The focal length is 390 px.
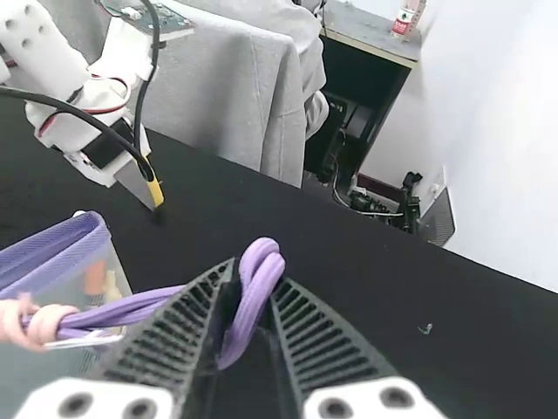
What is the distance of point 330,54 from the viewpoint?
1829mm

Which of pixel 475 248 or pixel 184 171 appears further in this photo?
pixel 475 248

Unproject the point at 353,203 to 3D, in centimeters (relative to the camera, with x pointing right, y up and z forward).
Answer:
(41.0, 0.2, 201.8)

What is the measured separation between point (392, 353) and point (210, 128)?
48.3 centimetres

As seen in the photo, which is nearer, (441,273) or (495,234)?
(441,273)

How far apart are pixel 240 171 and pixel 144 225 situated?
0.19 metres

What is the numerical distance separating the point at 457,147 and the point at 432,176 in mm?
225

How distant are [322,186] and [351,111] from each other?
1.365 ft

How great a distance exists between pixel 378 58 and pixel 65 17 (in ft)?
4.78

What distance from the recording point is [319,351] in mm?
95

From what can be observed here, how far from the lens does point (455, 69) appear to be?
5.593ft

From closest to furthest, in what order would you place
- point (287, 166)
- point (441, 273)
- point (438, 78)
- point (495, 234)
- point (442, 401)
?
point (442, 401) → point (441, 273) → point (287, 166) → point (495, 234) → point (438, 78)

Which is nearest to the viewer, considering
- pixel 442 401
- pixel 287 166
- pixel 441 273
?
pixel 442 401

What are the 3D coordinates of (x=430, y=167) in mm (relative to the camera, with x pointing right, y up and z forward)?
(789, 187, 1982)

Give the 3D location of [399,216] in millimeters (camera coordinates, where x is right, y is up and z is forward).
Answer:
(605, -61, 1887)

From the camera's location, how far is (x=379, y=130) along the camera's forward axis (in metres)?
2.01

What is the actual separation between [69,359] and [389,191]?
2.00 meters

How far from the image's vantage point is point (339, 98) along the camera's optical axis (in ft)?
6.48

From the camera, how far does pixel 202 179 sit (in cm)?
58.6

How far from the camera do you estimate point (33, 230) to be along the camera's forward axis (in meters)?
0.45

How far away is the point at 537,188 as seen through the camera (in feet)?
3.26

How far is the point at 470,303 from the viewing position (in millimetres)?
519

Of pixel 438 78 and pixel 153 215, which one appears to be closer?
pixel 153 215
